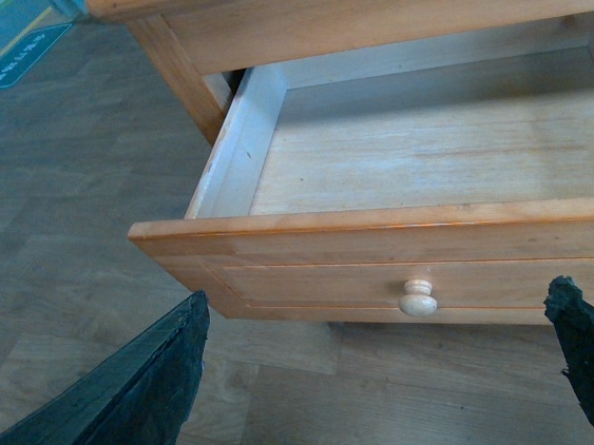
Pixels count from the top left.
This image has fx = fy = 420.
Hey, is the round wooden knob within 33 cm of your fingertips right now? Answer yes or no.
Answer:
Yes
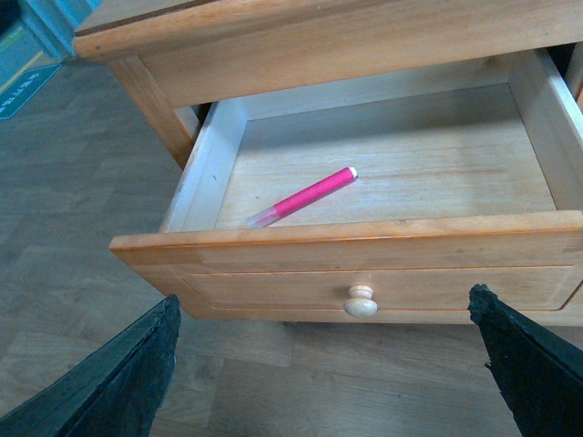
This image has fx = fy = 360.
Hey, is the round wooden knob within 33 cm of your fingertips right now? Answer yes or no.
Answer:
Yes
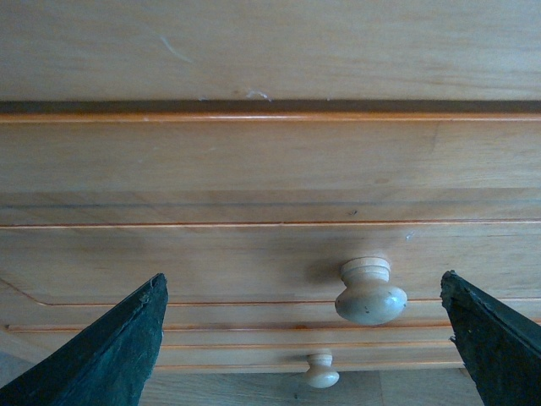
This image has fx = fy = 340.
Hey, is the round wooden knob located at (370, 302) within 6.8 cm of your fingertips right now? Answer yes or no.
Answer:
Yes
